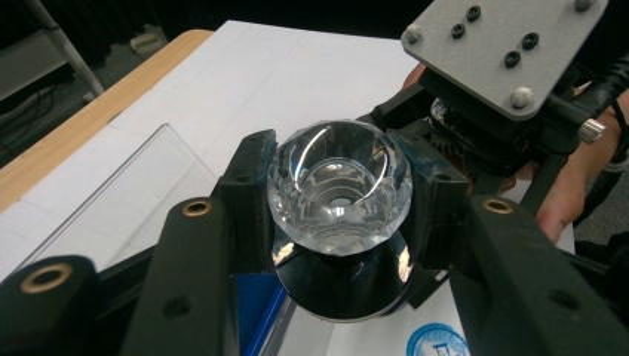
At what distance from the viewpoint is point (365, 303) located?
0.10 meters

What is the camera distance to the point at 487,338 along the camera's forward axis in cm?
6.5

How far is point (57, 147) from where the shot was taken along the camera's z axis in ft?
1.32

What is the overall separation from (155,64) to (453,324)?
21.06 inches

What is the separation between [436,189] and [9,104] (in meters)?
1.99

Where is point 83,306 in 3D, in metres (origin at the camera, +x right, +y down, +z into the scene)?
(-0.042, 0.023, 0.058)

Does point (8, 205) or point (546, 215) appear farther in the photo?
point (8, 205)

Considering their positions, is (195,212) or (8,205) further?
(8,205)

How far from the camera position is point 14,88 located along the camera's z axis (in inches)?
51.75

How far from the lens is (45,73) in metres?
1.40

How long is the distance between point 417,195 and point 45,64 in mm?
1829

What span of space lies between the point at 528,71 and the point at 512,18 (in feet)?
0.06

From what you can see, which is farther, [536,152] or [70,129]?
[70,129]

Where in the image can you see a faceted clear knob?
[338,184]

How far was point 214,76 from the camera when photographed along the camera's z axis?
443 mm

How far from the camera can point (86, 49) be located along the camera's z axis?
168.4cm

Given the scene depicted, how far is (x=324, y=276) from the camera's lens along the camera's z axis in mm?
103

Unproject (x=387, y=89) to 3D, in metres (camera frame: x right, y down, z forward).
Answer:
(0.089, -0.108, 0.391)
